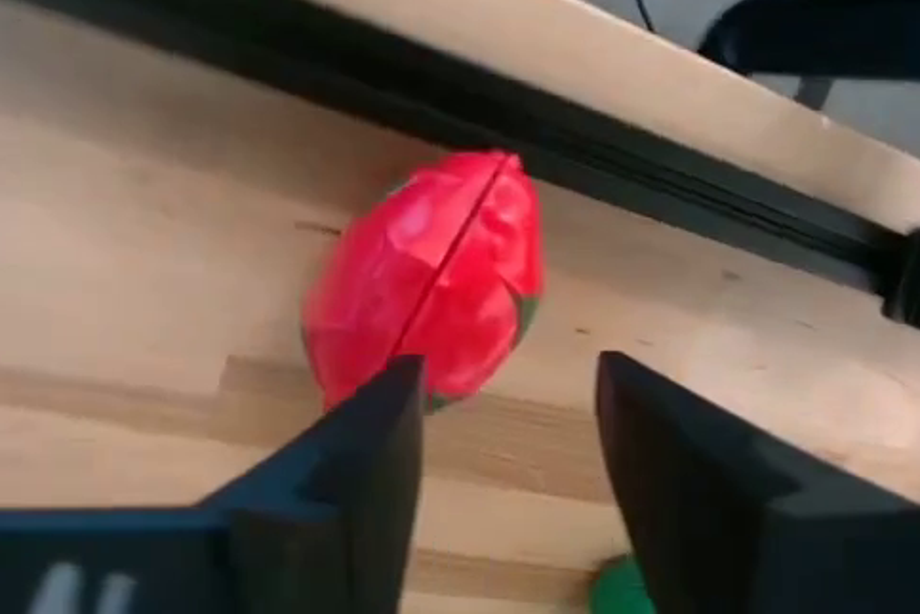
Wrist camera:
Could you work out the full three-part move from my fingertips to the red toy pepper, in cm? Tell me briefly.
Approximately 1.6 cm to the left, 1.6 cm up and 0.4 cm forward.
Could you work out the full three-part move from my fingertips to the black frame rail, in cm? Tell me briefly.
Approximately 2.5 cm to the left, 5.2 cm up and 1.9 cm forward.
